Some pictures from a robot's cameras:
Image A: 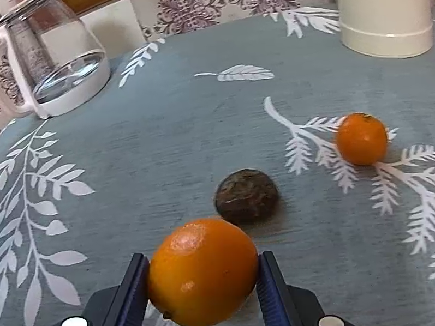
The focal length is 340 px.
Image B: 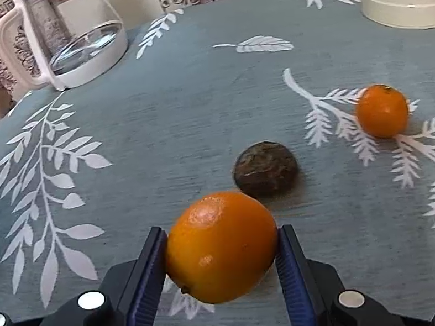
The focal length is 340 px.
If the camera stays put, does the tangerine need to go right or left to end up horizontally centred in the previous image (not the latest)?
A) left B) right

A

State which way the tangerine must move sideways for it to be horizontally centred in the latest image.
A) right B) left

B

